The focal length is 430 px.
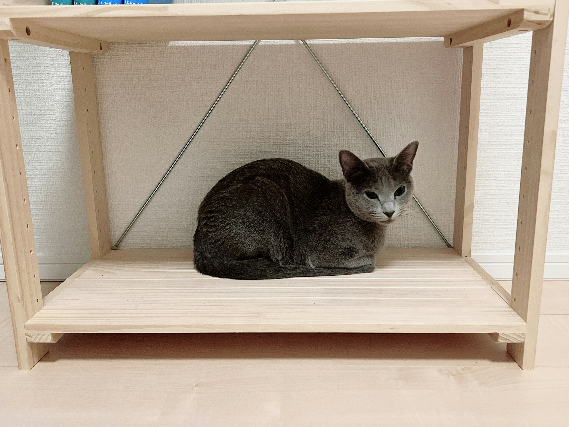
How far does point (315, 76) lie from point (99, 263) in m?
0.81

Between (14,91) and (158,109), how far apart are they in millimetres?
428

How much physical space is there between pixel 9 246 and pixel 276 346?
587mm

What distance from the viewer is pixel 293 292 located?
99 centimetres

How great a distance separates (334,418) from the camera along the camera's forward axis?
2.43ft

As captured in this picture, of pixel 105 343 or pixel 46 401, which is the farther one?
pixel 105 343

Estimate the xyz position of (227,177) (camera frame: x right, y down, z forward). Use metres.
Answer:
(-0.15, -0.10, 1.16)

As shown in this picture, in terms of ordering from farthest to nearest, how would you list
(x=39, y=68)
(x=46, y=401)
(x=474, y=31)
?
(x=39, y=68), (x=474, y=31), (x=46, y=401)

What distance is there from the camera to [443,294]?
98 centimetres

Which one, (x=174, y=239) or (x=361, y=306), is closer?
(x=361, y=306)

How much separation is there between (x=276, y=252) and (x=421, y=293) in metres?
0.37

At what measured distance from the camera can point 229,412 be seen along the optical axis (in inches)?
29.8

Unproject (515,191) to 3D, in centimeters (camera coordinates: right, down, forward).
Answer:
(70, -7, 129)

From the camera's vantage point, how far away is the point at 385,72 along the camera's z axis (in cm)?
121

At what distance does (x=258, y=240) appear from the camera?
108cm

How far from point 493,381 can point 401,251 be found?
1.64ft

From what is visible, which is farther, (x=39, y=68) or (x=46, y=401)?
(x=39, y=68)

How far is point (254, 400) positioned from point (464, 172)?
0.84 m

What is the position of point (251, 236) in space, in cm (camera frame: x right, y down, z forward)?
(-8, 6, 107)

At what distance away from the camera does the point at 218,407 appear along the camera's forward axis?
771 mm

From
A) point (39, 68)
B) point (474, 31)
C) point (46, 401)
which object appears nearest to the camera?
point (46, 401)

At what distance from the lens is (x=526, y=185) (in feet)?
2.79

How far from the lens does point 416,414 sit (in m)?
0.75
